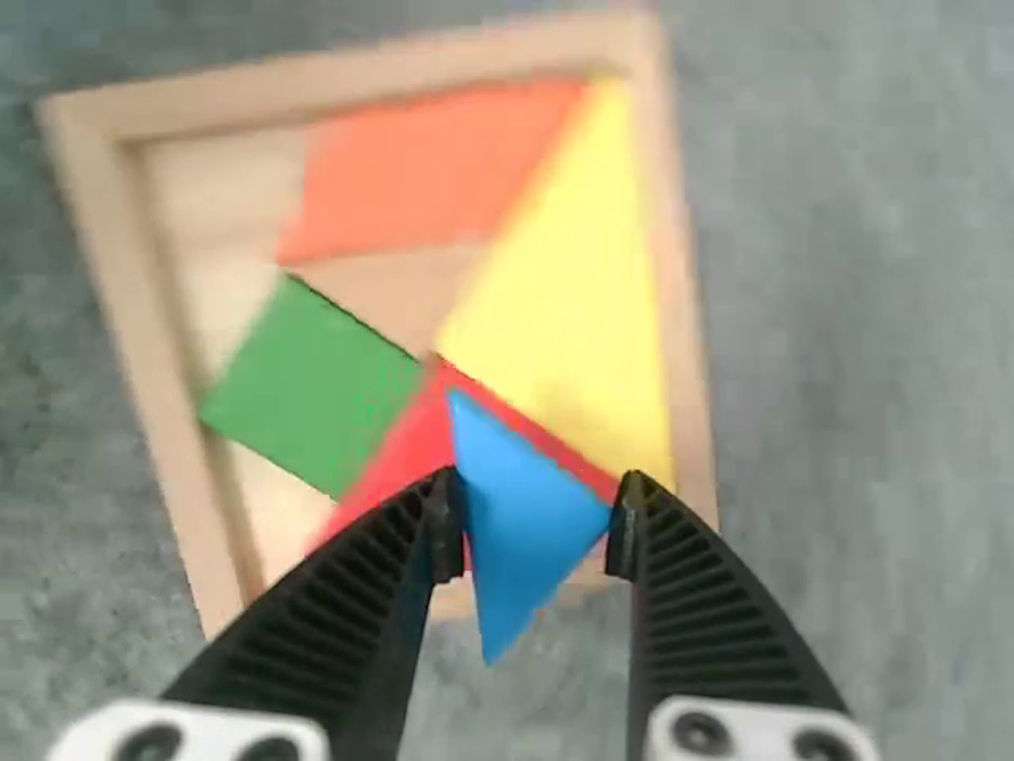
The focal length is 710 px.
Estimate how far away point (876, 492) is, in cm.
19.1
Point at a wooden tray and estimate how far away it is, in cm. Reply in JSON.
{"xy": [95, 238], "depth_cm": 14.2}
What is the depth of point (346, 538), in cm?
10.8
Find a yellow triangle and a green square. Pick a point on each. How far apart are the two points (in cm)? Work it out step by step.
Yellow triangle: at (579, 317), depth ≈ 15.7 cm
Green square: at (309, 389), depth ≈ 15.1 cm
Gap across the image ≈ 6.0 cm
Depth gap = 15.7 - 15.1 = 0.6 cm
Total distance = √(gap across the image² + depth gap²) = √(6.0² + 0.6²) = 6.0 cm
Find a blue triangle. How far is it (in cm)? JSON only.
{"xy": [515, 531], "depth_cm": 14.1}
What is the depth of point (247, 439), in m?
0.15
